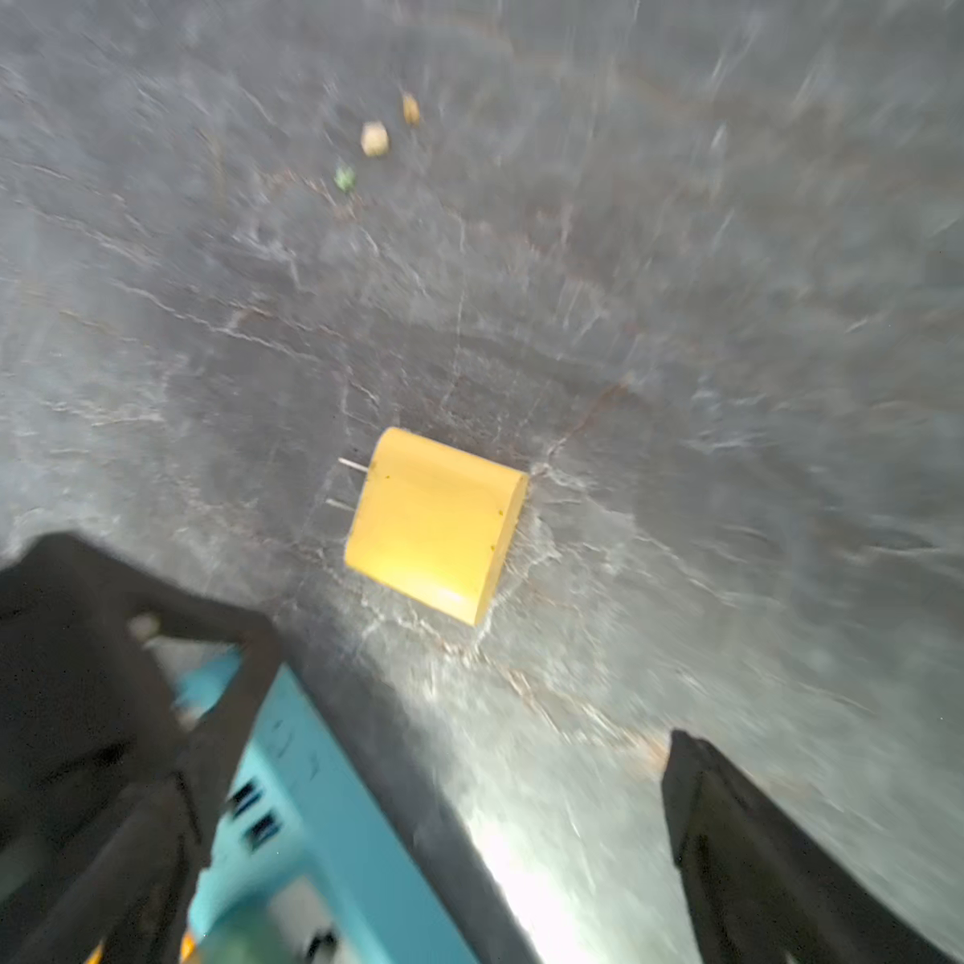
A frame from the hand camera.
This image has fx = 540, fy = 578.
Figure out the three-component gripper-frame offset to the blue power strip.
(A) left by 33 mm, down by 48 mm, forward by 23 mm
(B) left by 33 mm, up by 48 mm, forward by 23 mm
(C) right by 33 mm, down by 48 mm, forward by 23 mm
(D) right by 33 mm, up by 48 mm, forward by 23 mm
A
